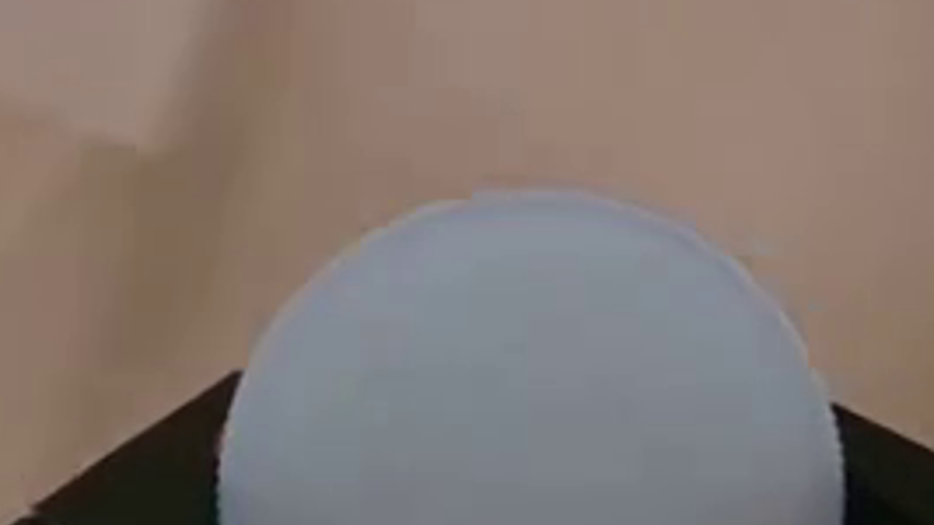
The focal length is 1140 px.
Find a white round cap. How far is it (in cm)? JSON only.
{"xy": [536, 460], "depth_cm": 8.5}
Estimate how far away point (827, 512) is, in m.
0.081
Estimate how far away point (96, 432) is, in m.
0.181
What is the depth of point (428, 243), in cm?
9.0
